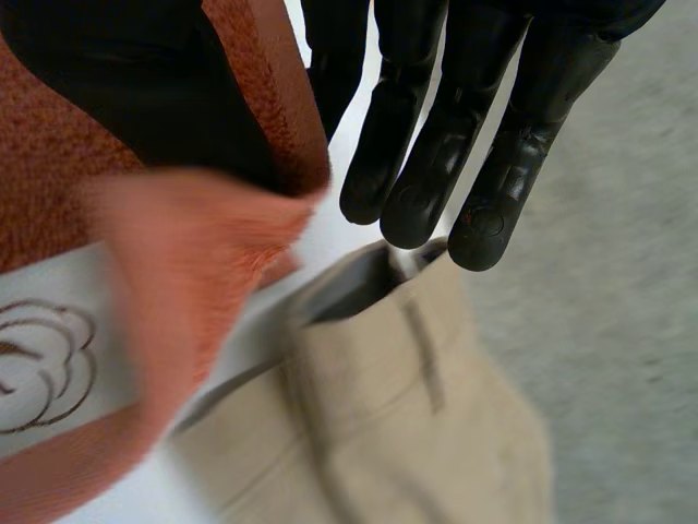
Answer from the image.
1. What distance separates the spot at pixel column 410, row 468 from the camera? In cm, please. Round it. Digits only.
17
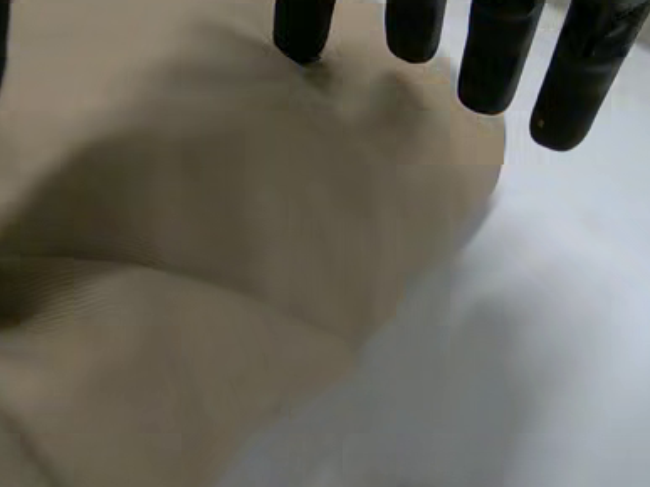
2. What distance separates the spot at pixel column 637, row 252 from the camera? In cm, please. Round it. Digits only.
26
